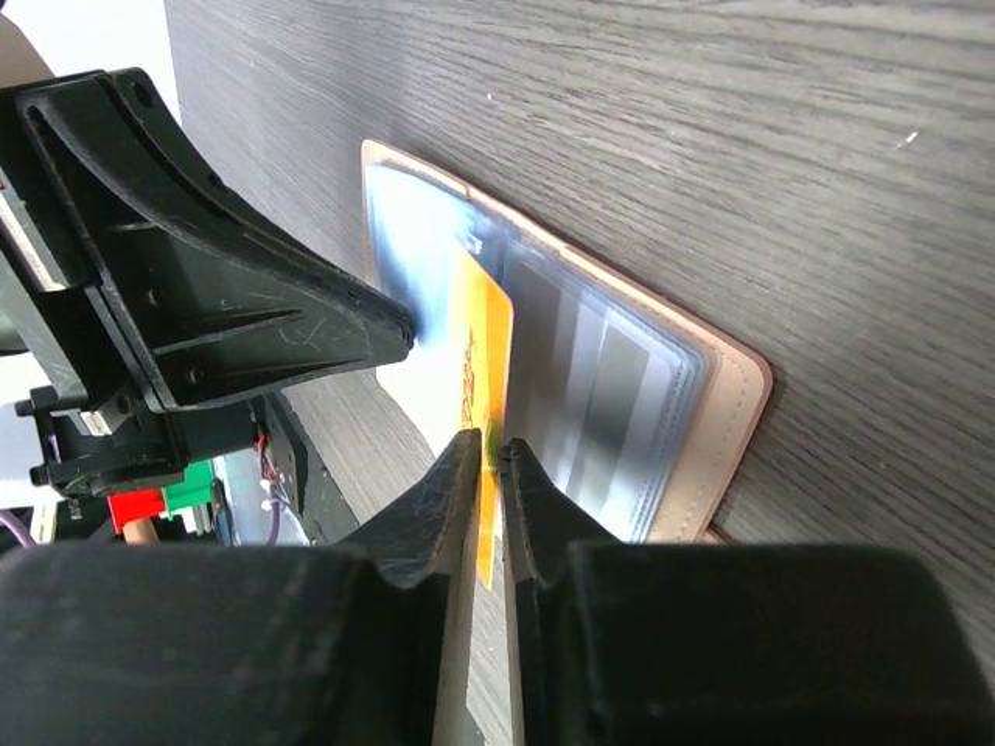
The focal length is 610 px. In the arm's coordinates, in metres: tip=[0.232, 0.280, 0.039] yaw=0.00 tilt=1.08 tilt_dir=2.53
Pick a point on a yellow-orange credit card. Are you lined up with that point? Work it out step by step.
Yellow-orange credit card: at (482, 325)
Where the gripper would land if it went straight down: (488, 445)
Gap right in the picture ≈ -0.011 m
Gap up in the picture ≈ 0.027 m
Picture right, in the arm's axes = (cos(yaw), sin(yaw)) = (cos(0.00), sin(0.00)) = (1.000, 0.000)
Picture up, in the arm's axes = (-sin(yaw), cos(yaw)) = (0.000, 1.000)
Move = gap right × picture right + gap up × picture up = -0.011 × (1.000, 0.000) + 0.027 × (0.000, 1.000) = (-0.011, 0.027) m
Goal = tip + move = (0.232, 0.280) + (-0.011, 0.027) = (0.221, 0.307) m
Distance to move = √((-0.011)² + 0.027²) = 0.029 m
Lined up (within 0.02 m)? 0.029 ≥ 0.02, so no
